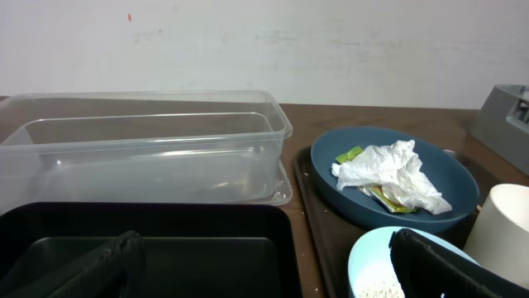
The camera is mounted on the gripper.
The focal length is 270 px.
**Once the photo is flipped top to bottom, which side of the frame holds the bowl at (x=369, y=265), left or right?**
right

**Relative to the gripper, which way, left or right in the camera view, is the tissue at (x=384, y=166)'s sideways misalignment?**
right

**In a 1x2 grid whose cells are indexed by increasing x, which cell contains the tissue at (x=384, y=166), column 1 or column 0?**
column 1

